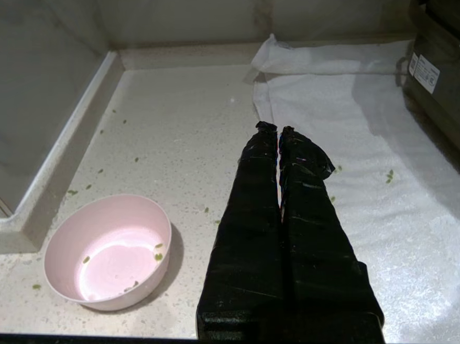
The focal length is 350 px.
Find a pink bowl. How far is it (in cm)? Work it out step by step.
Pixel: (107, 249)
Opposite edges: (99, 309), (114, 196)
Span in the image = sqrt((114 - 99)**2 + (309 - 196)**2) = 114 px
Actual span ~ 11.7 cm
Depth = focal length * actual span / span in the image = 350 * 11.7 / 114 = 35.9 cm
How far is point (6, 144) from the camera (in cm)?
35.5
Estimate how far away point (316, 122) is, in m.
0.513
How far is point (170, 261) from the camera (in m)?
0.364
